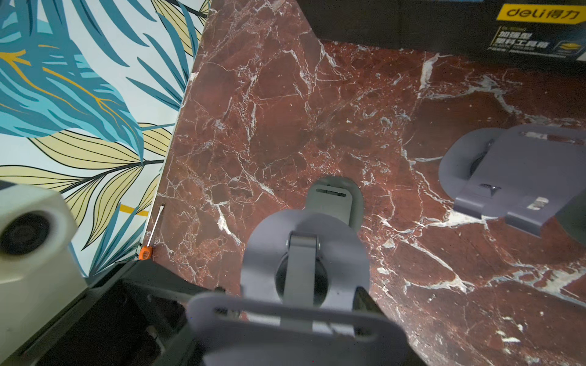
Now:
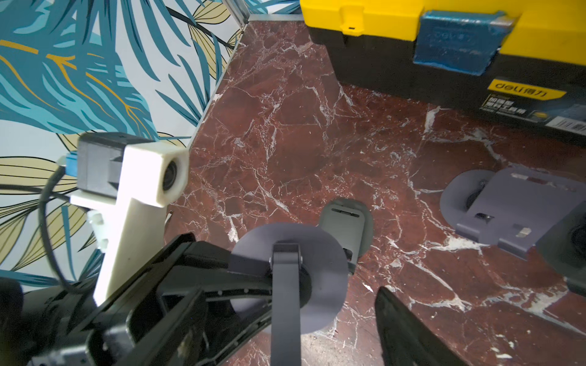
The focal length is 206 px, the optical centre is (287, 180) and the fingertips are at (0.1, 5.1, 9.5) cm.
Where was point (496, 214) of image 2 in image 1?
[503, 185]
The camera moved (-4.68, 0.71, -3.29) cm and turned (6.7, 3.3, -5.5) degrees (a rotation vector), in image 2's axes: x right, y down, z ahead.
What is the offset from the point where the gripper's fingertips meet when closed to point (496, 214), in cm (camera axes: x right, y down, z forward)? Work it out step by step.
Match in image 1: (503, 185)
Lens distortion: small
Corrected for the turn = (503, 185) rotated by (-6.7, -3.3, 5.5) degrees = (480, 228)
Shift in x = 480 - 496 = -16 px
Pixels from centre = 480 - 287 = 193 px
Depth = (focal length * move right - pixels from centre * move ahead) / shift = (206 * (-4.68) - 193 * (-3.29)) / (-16) = (-964.08 - (-634.97)) / (-16) = -329.11 / (-16) = 20.6 cm
Right of the camera ~ 20.9 cm
Down from the camera ~ 3.2 cm
Offset = (right, down, depth) - fingertips = (20.9, 3.2, 20.6) - (0.1, 5.1, 9.5) = (20.8, -1.9, 11.1) cm
Would the fingertips close on that exact spot? no
